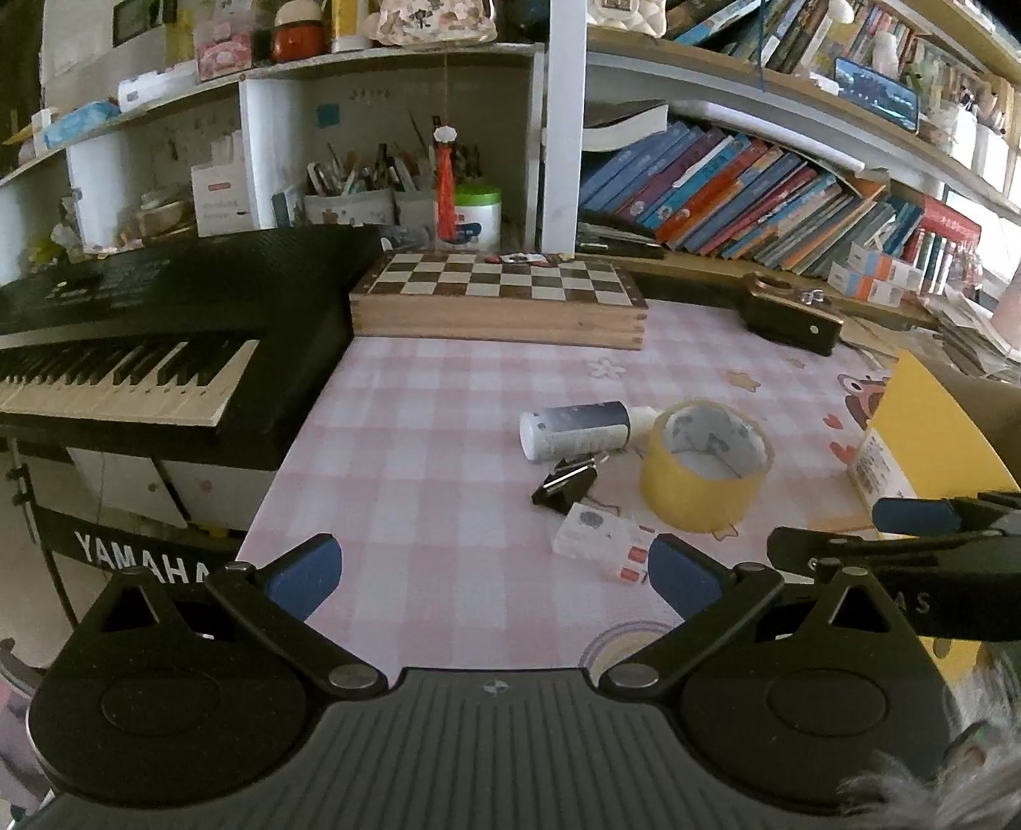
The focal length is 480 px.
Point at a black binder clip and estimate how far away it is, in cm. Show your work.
Pixel: (565, 487)
Edge pixels: (555, 466), (587, 492)
Size in the image = √((587 − 555)² + (492 − 466)²) = 41 px
Physical size ≈ 2.6 cm
Depth = focal length × physical size / size in the image = 480 × 2.6 / 41 = 30.4 cm
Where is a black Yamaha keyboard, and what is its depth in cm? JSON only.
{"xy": [147, 339], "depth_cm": 42.5}
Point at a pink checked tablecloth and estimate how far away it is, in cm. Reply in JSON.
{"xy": [415, 460], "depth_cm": 32.3}
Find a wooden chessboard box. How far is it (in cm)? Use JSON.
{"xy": [498, 304], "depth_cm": 43.3}
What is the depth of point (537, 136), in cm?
50.0
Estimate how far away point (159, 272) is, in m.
0.50
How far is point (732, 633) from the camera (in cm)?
6.7
